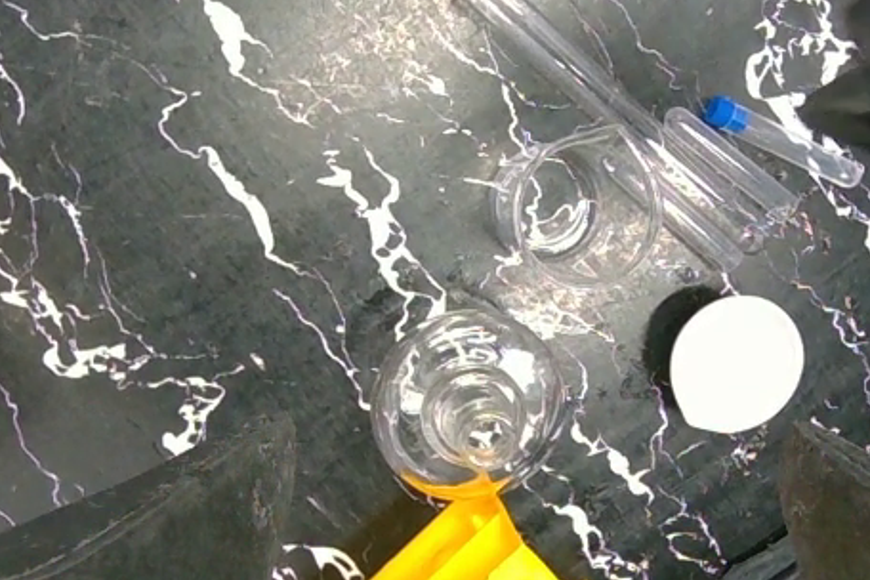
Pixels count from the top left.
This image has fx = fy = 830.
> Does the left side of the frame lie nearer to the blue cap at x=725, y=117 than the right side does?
no
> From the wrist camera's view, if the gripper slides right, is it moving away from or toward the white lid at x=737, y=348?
toward
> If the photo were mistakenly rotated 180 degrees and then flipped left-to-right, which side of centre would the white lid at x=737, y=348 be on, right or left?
right
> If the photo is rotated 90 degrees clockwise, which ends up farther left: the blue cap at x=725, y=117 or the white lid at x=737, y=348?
the white lid
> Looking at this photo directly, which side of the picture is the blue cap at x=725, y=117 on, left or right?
right
